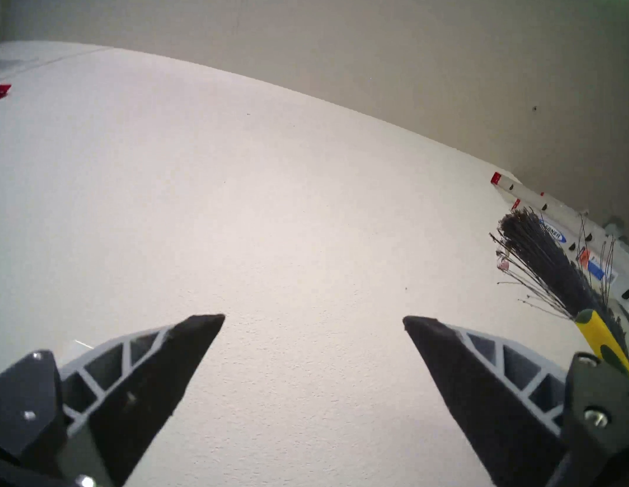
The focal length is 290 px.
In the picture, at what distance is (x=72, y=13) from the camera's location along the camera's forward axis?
1.562 metres

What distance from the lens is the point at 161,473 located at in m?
0.286

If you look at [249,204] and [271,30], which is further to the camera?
[271,30]

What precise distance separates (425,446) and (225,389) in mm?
317

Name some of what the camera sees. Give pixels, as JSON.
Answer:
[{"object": "broom bristles", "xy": [537, 263]}]

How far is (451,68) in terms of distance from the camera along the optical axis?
5.259 feet

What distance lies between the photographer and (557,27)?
4.295 feet

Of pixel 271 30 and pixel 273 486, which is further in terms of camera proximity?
pixel 271 30

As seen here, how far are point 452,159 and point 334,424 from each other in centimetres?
167.4

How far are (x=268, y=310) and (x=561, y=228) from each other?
1175mm

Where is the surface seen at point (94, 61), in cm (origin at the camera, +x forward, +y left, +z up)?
(147.8, 137.9, 114.6)

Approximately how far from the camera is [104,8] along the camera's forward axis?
5.107ft

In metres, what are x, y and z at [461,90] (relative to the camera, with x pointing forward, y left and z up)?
(1.667, -0.926, 0.967)

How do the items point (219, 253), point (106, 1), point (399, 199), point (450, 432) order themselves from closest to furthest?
point (450, 432) → point (219, 253) → point (399, 199) → point (106, 1)

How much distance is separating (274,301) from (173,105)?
108.4cm

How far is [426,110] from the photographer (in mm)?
1772

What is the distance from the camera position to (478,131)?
179.7 centimetres

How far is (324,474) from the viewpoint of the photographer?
33.8 centimetres
